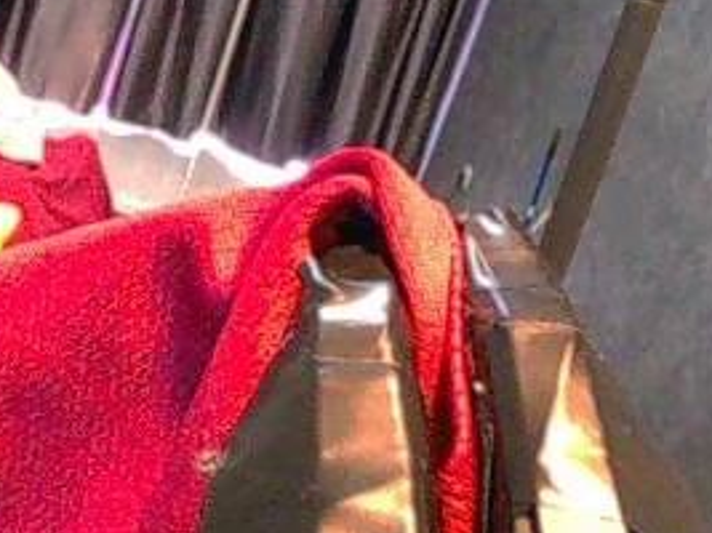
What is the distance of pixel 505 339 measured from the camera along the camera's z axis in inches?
3.21

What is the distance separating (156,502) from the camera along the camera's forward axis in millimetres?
96

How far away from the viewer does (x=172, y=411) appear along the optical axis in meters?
0.098

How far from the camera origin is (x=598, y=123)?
60.4 centimetres

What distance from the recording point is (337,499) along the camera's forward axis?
69 mm

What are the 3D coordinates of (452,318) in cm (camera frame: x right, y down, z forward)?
(0.8, 0.4, 8.7)

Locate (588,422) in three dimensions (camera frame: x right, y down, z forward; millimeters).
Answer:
(16, 10, 76)

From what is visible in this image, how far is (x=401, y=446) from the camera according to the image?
0.071 metres

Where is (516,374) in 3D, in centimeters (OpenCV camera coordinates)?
(1.1, 0.7, 7.8)

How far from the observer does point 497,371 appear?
7.9 cm

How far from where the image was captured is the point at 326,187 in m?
0.096

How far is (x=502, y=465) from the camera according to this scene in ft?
0.243
